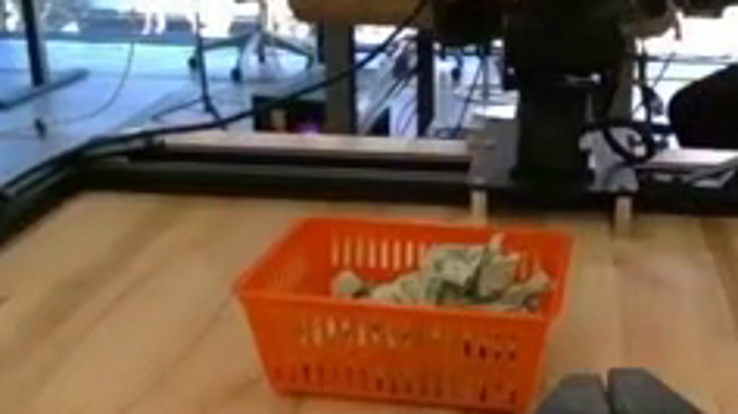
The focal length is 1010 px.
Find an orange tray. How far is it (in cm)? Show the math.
Location: (344, 350)
Endpoints: (237, 295), (550, 323)
Size in the image = √((550 − 237)² + (323 − 295)²) = 314 px
Physical size ≈ 14.4 cm
Depth = focal length × physical size / size in the image = 1010 × 14.4 / 314 = 46.3 cm
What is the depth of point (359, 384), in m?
0.475
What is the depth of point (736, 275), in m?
0.640
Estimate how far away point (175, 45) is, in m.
4.340
